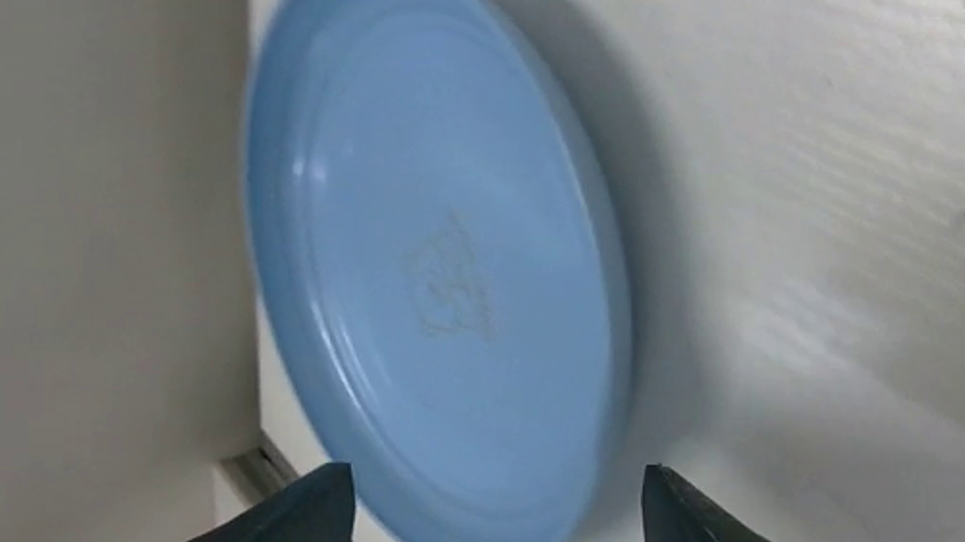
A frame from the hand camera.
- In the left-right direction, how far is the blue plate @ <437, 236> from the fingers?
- left 2.4 centimeters
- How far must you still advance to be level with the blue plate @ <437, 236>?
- 11.6 centimeters
